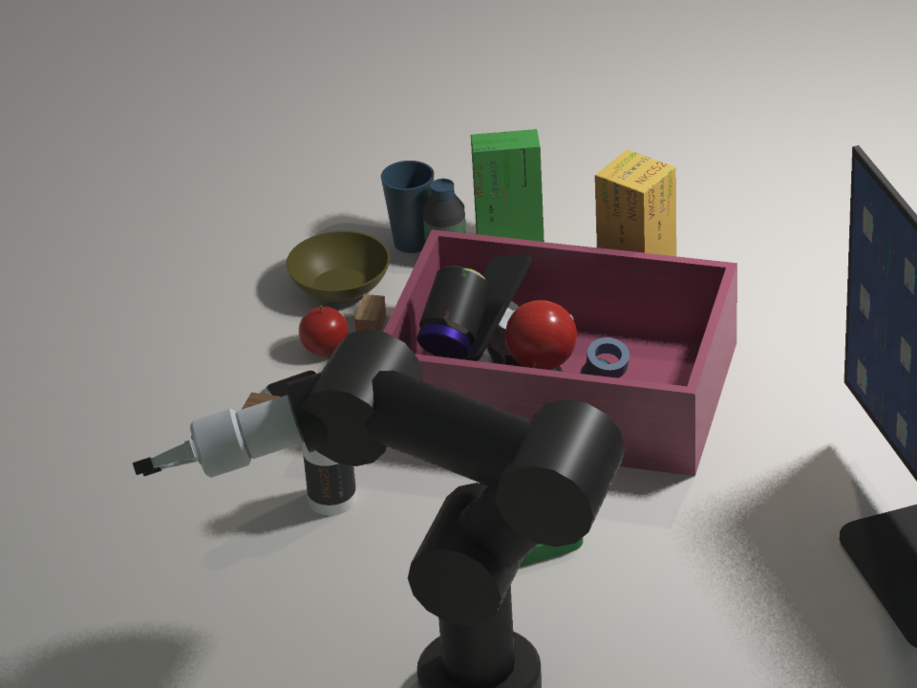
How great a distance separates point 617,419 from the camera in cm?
330.6

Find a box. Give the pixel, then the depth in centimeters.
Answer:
[508, 184], 362.5 centimeters

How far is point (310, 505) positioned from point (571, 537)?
1.871ft

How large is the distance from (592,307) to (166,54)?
922mm

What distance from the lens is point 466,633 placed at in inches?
116.73

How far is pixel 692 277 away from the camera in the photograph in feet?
11.382

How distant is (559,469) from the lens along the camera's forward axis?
2773mm

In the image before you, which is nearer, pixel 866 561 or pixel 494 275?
pixel 866 561

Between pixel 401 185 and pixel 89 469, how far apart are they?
0.596 meters

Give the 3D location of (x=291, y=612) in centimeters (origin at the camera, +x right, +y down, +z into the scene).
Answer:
(-18.3, 29.6, 317.3)

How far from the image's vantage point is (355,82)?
13.313 feet

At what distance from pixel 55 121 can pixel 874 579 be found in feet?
4.749

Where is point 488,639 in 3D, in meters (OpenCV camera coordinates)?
(0.031, 0.304, 2.971)

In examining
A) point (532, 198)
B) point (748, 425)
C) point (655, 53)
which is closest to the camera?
point (748, 425)

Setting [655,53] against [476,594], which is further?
[655,53]

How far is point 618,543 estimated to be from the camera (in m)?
3.238

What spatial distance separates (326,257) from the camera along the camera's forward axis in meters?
3.689

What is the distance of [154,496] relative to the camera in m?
3.347
